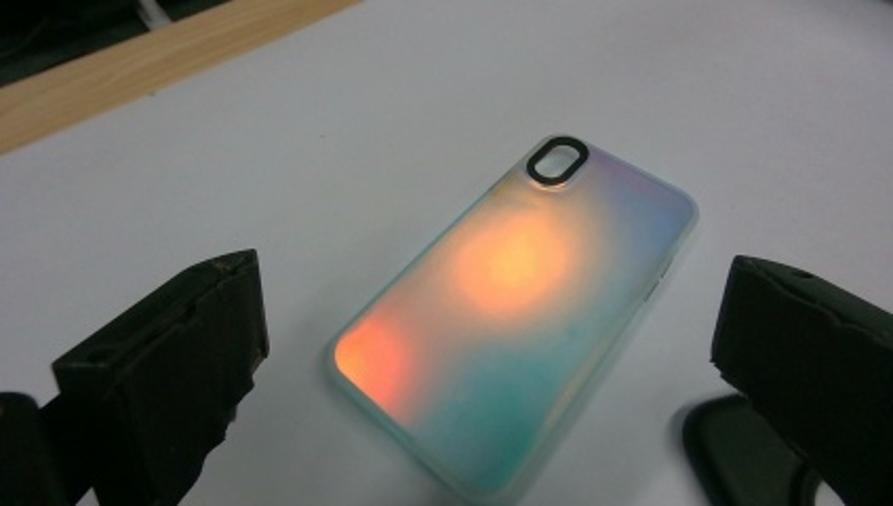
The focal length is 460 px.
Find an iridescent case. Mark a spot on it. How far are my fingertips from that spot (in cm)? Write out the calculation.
Where the fingertips would meet: at (485, 283), depth: about 11.4 cm
Iridescent case: at (517, 325), depth: about 16.6 cm
Ahead = object depth - fingertip depth = 16.6 - 11.4 = 5.2 cm
Right of the fingertips: about 1.6 cm
Down from the fingertips: about 1.9 cm
Straight-line distance = sqrt(ahead^2 + right^2 + down^2) = sqrt(5.2^2 + 1.6^2 + 1.9^2) = 5.8 cm
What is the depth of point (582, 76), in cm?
24.5
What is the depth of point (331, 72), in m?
0.249
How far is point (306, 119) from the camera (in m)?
0.229
